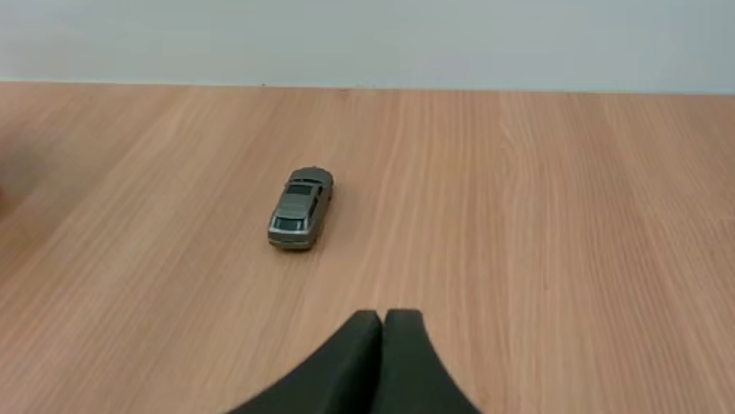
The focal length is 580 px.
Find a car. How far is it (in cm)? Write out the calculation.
Position in the image: (300, 207)
Edge pixels: (278, 200), (324, 217)
Apparent span = √((324 - 278)² + (217 - 200)²) = 49 px
True span ≈ 2.7 cm
Depth = focal length · true span / apparent span = 580 · 2.7 / 49 = 32.0 cm
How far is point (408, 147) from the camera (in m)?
0.41
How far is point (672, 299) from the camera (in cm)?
29.3
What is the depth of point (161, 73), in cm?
48.8
